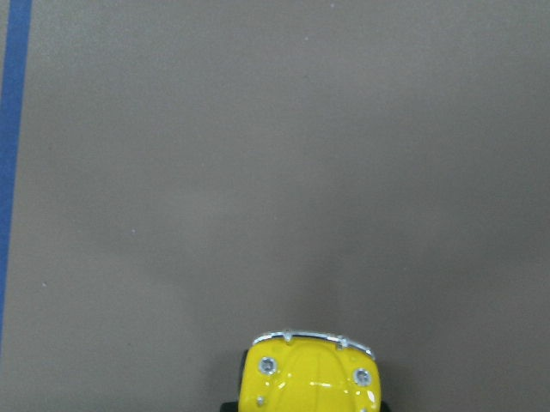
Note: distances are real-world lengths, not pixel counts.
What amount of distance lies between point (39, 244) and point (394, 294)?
0.166 m

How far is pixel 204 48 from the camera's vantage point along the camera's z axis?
18.4cm

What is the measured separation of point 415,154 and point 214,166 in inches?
3.67

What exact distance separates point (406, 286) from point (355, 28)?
122 millimetres

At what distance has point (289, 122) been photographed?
7.25 inches

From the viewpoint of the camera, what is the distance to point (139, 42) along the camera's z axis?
18.3 centimetres

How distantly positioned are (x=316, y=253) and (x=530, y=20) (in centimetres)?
14.8

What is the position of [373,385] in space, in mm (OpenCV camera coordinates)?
(33, 59, 132)

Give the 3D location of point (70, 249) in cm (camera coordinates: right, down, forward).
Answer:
(-9.4, 1.9, 18.3)

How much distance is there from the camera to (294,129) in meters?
0.184

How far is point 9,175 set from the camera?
0.598 feet

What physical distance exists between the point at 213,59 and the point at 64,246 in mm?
110

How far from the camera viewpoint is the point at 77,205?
0.601ft

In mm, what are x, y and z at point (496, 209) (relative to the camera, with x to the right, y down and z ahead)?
(103, 1, 185)

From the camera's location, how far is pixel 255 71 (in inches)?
7.24

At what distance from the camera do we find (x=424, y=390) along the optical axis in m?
0.185

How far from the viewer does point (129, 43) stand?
0.601ft

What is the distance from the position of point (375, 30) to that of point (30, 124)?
165 mm
